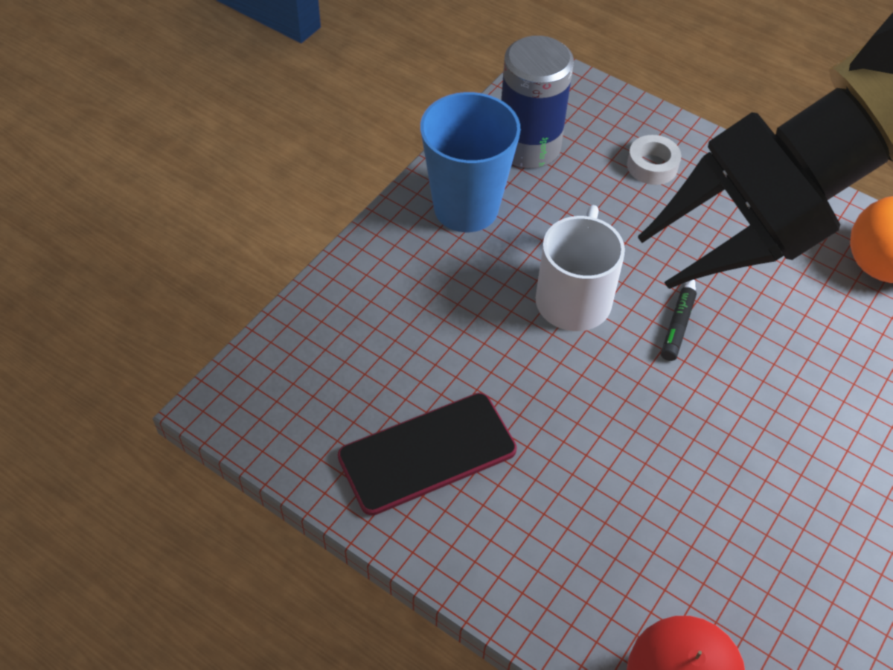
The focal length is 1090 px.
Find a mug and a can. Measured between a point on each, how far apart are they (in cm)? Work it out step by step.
Mug: pixel (580, 257), depth: about 101.9 cm
Can: pixel (537, 96), depth: about 103.3 cm
Difference in the image plane: about 15.9 cm
Depth difference = 103.3 - 101.9 = 1.4 cm
Total distance = sqrt(difference in the image plane^2 + depth difference^2) = sqrt(15.9^2 + 1.4^2) = 16.0 cm
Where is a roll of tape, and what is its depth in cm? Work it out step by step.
Pixel: (650, 170)
Edge pixels: (629, 153), (678, 165)
Span in pixels = sqrt((678 - 629)^2 + (165 - 153)^2) = 50 px
Physical span: about 5.1 cm
Depth = focal length * physical span / span in pixels = 1090 * 5.1 / 50 = 111.2 cm
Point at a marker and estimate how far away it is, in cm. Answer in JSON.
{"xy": [679, 322], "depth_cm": 98.8}
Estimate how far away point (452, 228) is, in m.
1.066
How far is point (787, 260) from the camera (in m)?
1.053
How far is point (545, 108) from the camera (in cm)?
104.6
